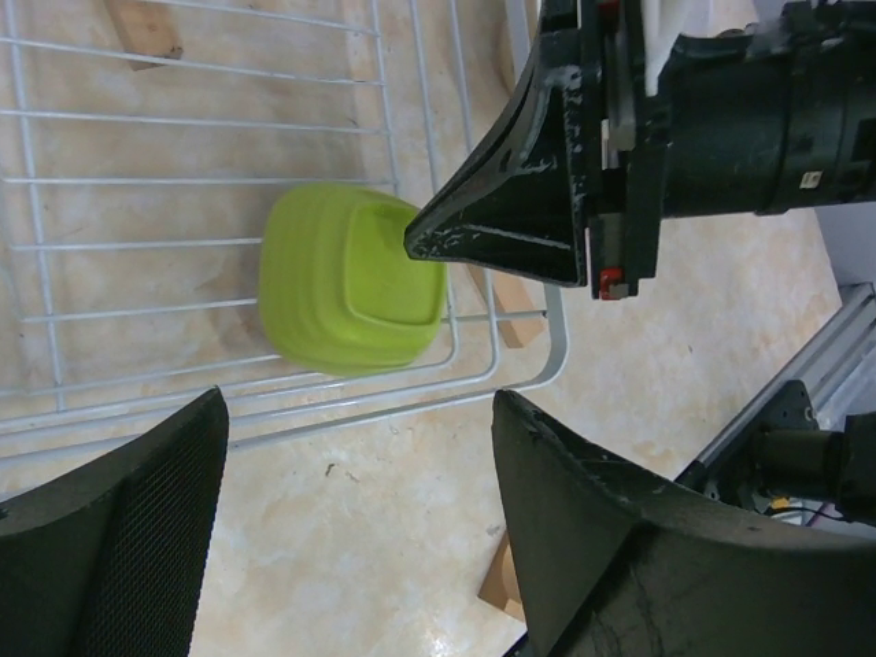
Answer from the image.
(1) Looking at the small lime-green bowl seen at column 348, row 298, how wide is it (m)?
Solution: 0.09 m
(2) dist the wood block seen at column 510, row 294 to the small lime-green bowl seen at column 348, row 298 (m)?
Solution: 0.17 m
